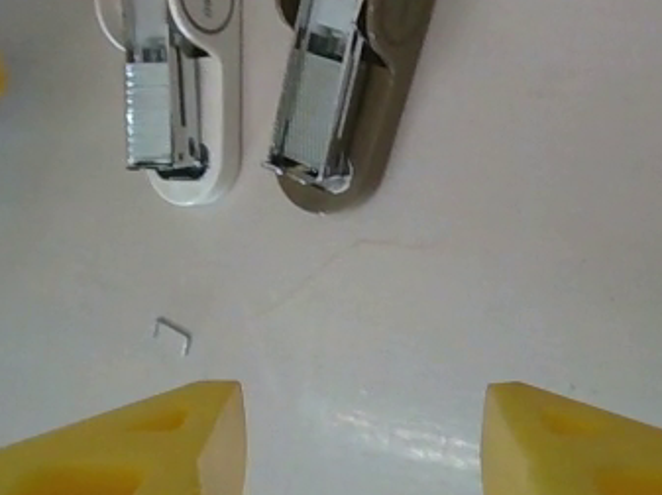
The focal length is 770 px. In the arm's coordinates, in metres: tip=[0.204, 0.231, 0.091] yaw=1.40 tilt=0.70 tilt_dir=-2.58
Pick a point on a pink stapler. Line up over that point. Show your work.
Pink stapler: pixel (177, 95)
Going straight down, the gripper lands at: (547, 316)
Gap right in the picture ≈ -0.088 m
Gap up in the picture ≈ 0.049 m
Picture right, in the arm's axes = (cos(yaw), sin(yaw)) = (cos(1.40), sin(1.40)) = (0.170, 0.985)
Picture up, in the arm's axes = (-sin(yaw), cos(yaw)) = (-0.985, 0.170)
Move = gap right · picture right + gap up · picture up = -0.088 · (0.170, 0.985) + 0.049 · (-0.985, 0.170) = (-0.063, -0.078) m
Target = tip + move = (0.204, 0.231) + (-0.063, -0.078) = (0.141, 0.153) m
Distance to move = √((-0.063)² + (-0.078)²) = 0.100 m
Lined up before the move (within 0.02 m)? 0.100 ≥ 0.02, so no
